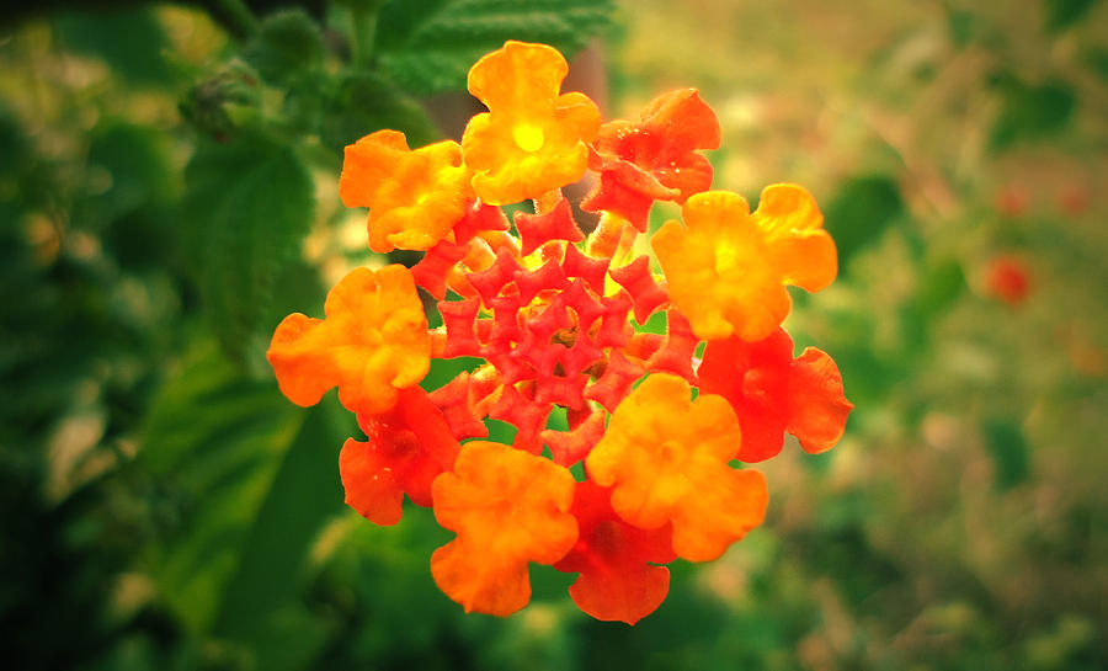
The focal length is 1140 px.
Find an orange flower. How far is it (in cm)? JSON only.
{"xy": [745, 259], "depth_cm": 6.0}
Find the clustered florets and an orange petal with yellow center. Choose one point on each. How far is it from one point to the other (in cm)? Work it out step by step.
Clustered florets: at (569, 342), depth ≈ 6.5 cm
Orange petal with yellow center: at (678, 468), depth ≈ 5.8 cm
Offset in the image plane ≈ 0.8 cm
Depth offset = 6.5 - 5.8 = 0.7 cm
Straight-line distance = √(offset in the image plane² + depth offset²) = √(0.8² + 0.7²) = 1.1 cm
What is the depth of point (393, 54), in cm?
8.1
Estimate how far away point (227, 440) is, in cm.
9.7
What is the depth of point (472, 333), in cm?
6.4
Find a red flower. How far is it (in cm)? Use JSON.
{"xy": [777, 393], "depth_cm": 6.2}
